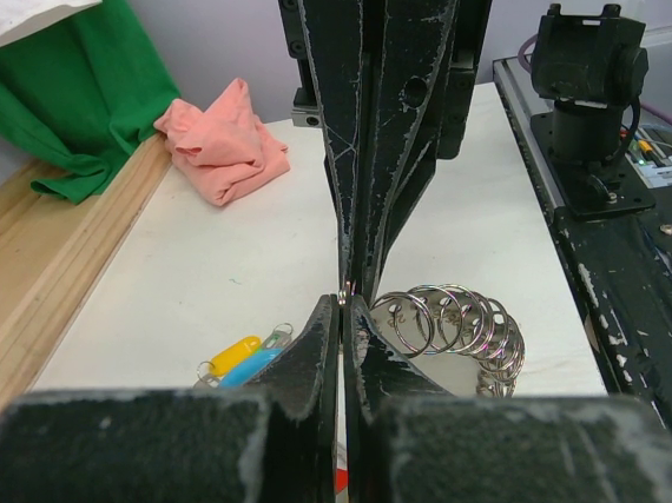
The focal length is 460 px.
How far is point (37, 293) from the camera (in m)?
0.440
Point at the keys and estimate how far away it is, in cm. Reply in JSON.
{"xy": [234, 355], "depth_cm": 38.9}
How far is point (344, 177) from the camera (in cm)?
15.7
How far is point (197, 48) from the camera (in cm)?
71.7
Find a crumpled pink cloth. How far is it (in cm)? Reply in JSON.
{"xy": [224, 139], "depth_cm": 57.8}
